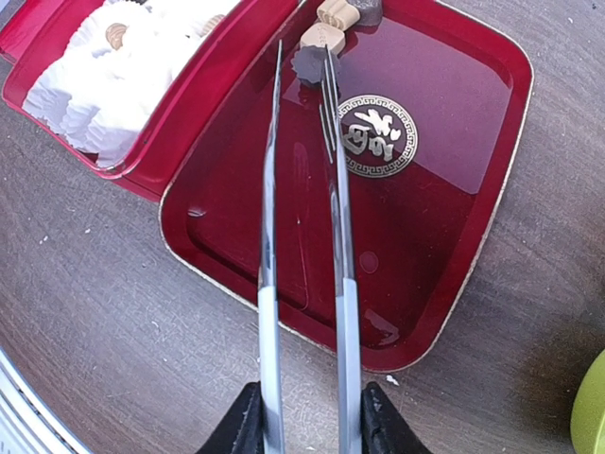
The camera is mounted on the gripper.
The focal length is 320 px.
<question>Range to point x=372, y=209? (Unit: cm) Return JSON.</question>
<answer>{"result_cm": 17.9}</answer>
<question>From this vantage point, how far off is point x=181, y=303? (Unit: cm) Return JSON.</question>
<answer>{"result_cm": 18.0}</answer>
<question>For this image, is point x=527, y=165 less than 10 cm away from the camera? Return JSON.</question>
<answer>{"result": false}</answer>
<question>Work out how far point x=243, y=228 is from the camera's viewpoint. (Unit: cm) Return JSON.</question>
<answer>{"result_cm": 18.2}</answer>
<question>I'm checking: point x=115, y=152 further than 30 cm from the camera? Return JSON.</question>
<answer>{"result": false}</answer>
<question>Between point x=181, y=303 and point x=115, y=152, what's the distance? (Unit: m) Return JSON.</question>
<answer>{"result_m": 0.113}</answer>
